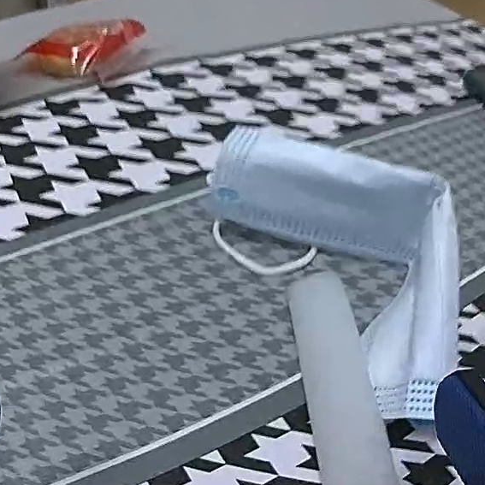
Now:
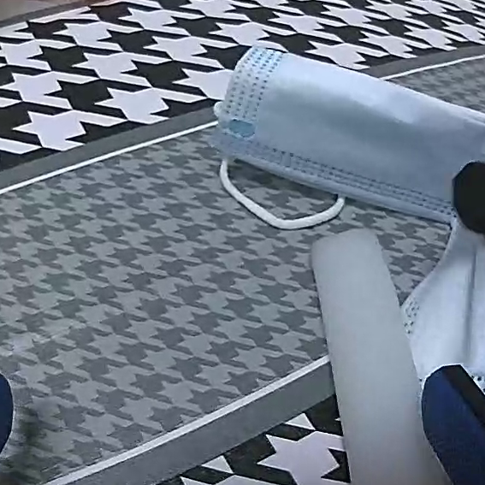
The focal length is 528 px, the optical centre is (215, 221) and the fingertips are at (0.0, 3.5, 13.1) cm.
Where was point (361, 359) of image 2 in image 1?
[328, 375]
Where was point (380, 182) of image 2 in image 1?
[345, 234]
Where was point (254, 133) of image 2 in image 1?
[239, 198]
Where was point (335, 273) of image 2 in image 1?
[307, 308]
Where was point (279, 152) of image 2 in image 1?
[260, 213]
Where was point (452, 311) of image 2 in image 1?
[400, 337]
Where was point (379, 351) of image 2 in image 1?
[343, 368]
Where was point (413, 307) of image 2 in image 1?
[371, 333]
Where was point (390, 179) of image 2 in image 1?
[354, 231]
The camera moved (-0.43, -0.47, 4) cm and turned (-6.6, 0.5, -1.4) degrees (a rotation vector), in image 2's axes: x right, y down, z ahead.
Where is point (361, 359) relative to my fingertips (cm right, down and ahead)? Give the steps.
Same point in image 1: (328, 375)
Lens distortion: large, but it mostly cancels out here
With the camera's turn undone = (328, 375) rotated by (6.6, -0.5, 1.4) degrees = (317, 313)
Shift in y = 313 − 359 = -46 px
Pixels from centre = 313 − 221 = 92 px
Depth = (focal length × move down − pixels from centre × move ahead) ÷ shift = (528 × (-0.47) − 92 × 4) ÷ (-46) = (-248.16 − 368) ÷ (-46) = -616.16 ÷ (-46) = 13.4 cm
Right of the camera ≈ 3.9 cm
Down from the camera ≈ 3.7 cm
From the fingertips = (right, down, depth) − fingertips = (3.9, 3.7, 13.4) − (0.0, 3.5, 13.1) = (3.9, 0.2, 0.3) cm
Is that point where the fingertips would close? maybe
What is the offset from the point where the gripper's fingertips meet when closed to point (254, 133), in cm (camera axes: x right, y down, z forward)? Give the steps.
Same point in image 1: (239, 198)
Lens distortion: small
With the camera's turn undone = (239, 198) rotated by (6.6, -0.5, 1.4) degrees = (236, 137)
Shift in x = 236 − 254 = -18 px
Pixels from centre = 236 − 215 = 21 px
Depth = (focal length × move right − pixels from centre × move ahead) ÷ shift = (528 × (-0.43) − 21 × 4) ÷ (-18) = (-227.04 − 84) ÷ (-18) = -311.04 ÷ (-18) = 17.3 cm
Right of the camera = (x − centre x) × depth ÷ focal length = (254 − 215) × 17.3 ÷ 528 = 1.3 cm
Down from the camera = (y − centre y) × depth ÷ focal length = (133 − 221) × 17.3 ÷ 528 = -2.9 cm
From the fingertips = (right, down, depth) − fingertips = (1.3, -2.9, 17.3) − (0.0, 3.5, 13.1) = (1.3, -6.4, 4.2) cm
Is that point where the fingertips would close? no
